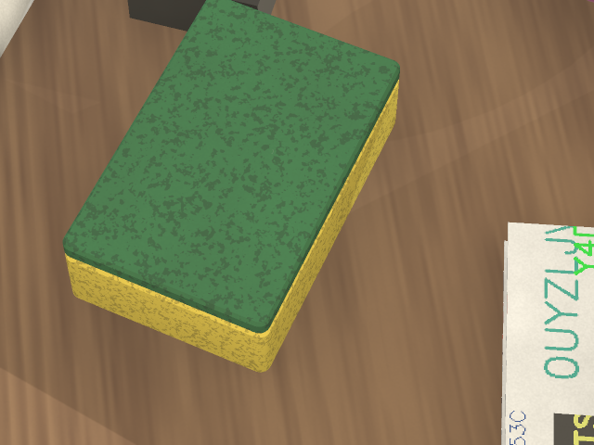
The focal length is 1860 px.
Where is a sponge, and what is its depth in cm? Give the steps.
Location: (233, 182)
Edges: (153, 328), (307, 28)
Apparent span = √((307 - 153)² + (328 - 28)²) = 337 px
Actual span ≈ 10.7 cm
Depth = focal length × actual span / apparent span = 1860 × 10.7 / 337 = 59.1 cm
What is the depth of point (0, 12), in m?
0.605
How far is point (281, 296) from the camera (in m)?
0.540
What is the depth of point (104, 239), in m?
0.548
